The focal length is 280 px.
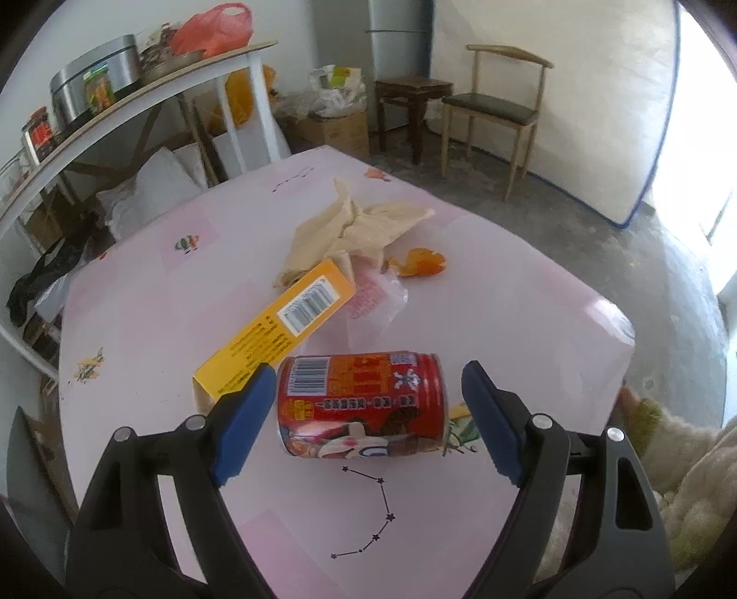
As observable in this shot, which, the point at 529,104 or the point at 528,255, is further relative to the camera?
the point at 529,104

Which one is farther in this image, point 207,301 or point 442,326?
point 207,301

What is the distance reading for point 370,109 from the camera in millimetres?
1437

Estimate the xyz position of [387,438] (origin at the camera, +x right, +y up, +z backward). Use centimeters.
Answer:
(0.8, -7.1, -12.6)

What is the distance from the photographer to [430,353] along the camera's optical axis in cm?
21.2

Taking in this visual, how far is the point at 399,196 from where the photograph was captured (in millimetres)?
356

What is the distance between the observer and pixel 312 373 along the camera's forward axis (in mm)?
141

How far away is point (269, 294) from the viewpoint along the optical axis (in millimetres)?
261

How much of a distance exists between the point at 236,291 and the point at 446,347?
0.680 ft

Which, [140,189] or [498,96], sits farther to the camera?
[498,96]

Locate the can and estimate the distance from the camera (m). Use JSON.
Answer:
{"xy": [362, 410], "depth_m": 0.128}

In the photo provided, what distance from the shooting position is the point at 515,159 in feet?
3.18

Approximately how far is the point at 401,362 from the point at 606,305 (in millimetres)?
249

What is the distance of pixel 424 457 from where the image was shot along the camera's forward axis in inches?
6.36

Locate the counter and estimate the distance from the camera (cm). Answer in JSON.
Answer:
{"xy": [530, 295], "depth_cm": 24.0}

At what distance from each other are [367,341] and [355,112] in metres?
1.44

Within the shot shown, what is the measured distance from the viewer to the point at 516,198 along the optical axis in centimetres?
116.3

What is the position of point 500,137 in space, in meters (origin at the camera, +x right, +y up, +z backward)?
(0.739, 0.894, -1.315)

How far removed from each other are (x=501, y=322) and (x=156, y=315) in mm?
357
